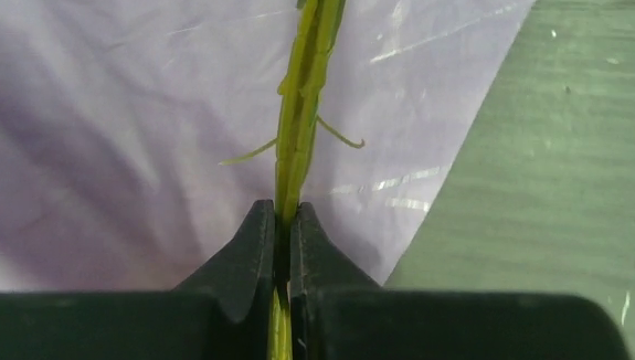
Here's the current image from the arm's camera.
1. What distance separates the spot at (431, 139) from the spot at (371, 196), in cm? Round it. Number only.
3
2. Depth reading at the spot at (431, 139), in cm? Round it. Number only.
18
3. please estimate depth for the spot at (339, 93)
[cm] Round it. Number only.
18
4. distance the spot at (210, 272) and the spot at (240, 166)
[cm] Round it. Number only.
12
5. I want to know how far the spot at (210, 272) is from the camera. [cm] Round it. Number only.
9
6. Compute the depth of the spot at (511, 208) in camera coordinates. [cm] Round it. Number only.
20
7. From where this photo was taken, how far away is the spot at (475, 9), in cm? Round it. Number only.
16
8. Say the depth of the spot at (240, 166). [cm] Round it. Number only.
21
